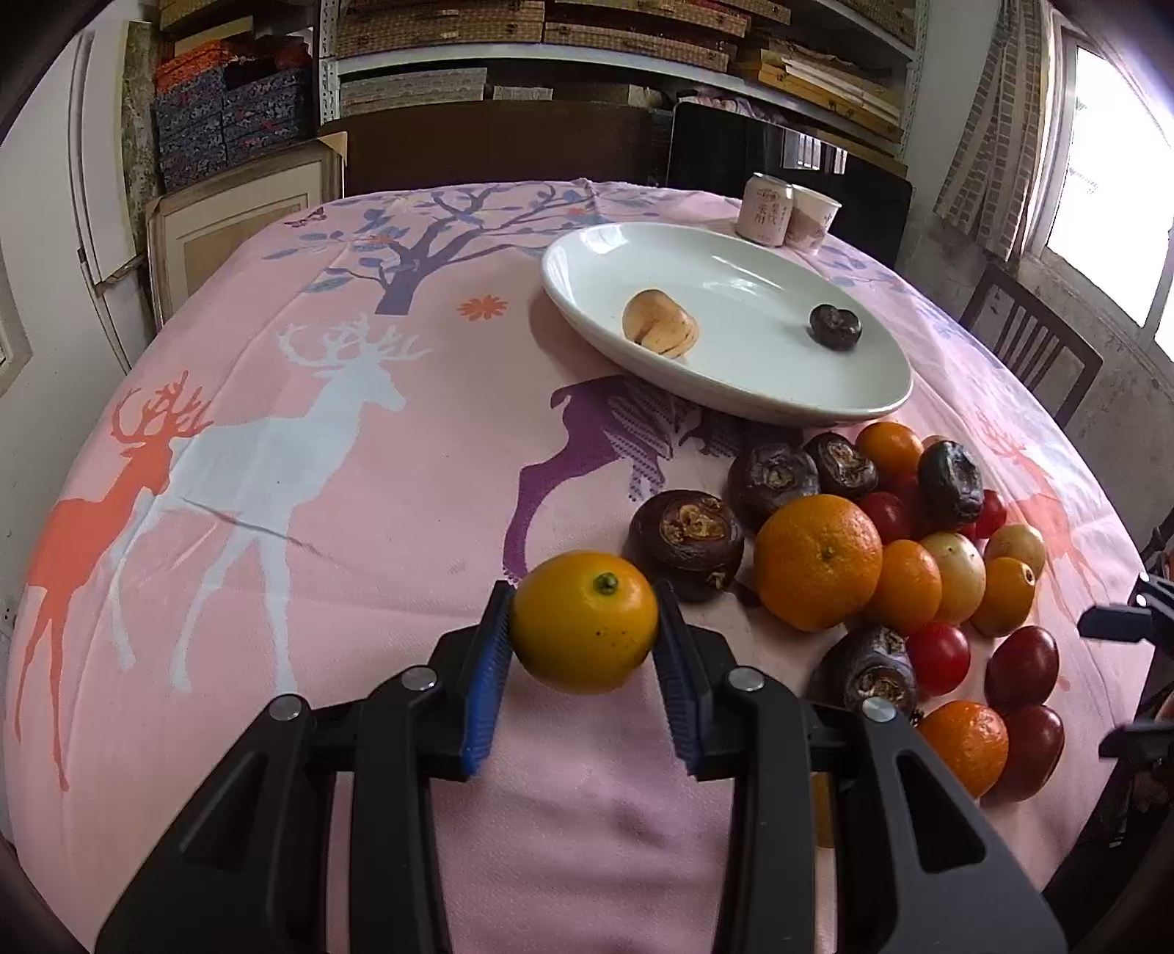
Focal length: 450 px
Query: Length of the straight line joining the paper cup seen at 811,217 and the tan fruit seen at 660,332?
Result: roughly 17.4 inches
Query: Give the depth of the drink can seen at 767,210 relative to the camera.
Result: roughly 17.6 inches
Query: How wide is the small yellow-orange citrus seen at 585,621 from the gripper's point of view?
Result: roughly 1.3 inches
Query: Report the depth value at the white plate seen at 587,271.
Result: roughly 11.4 inches
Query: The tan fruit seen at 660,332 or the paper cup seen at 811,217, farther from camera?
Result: the paper cup
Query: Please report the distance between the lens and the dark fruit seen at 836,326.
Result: roughly 10.8 inches
